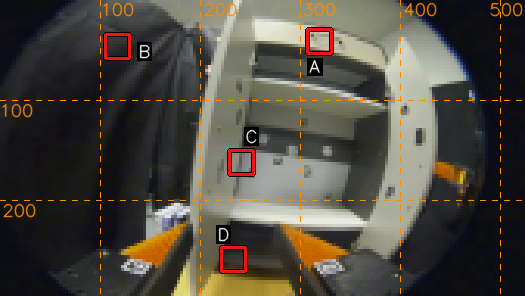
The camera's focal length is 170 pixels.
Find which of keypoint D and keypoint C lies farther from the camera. Keypoint C
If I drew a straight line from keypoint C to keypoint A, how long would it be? 0.595 metres
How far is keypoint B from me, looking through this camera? 0.285 metres
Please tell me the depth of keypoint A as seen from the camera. 0.401 metres
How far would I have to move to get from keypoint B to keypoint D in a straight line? 0.882 metres
